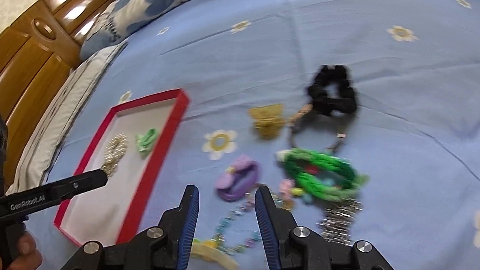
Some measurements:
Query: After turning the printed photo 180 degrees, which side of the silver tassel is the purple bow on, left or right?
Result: right
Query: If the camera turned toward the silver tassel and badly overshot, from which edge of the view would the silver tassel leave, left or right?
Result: left
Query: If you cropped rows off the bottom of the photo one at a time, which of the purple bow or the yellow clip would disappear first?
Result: the yellow clip
